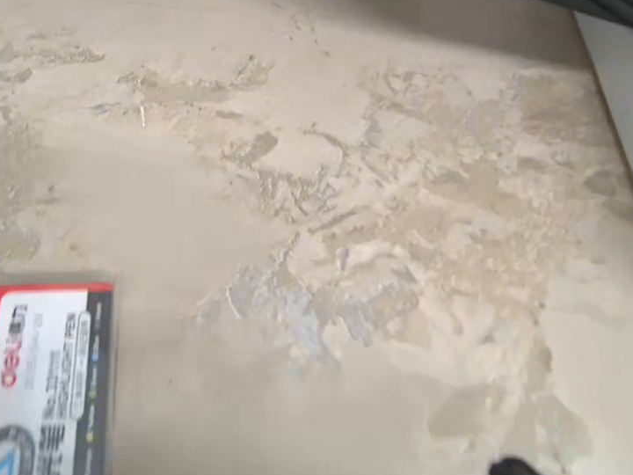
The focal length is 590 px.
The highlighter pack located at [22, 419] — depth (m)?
0.158 metres.
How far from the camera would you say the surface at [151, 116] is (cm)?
25.1 centimetres.
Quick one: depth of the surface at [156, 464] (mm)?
174 millimetres.
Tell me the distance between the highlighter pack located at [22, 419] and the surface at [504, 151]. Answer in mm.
212 millimetres.
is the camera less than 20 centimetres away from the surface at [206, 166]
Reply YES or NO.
NO.
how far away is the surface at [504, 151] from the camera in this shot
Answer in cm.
27.1 centimetres.
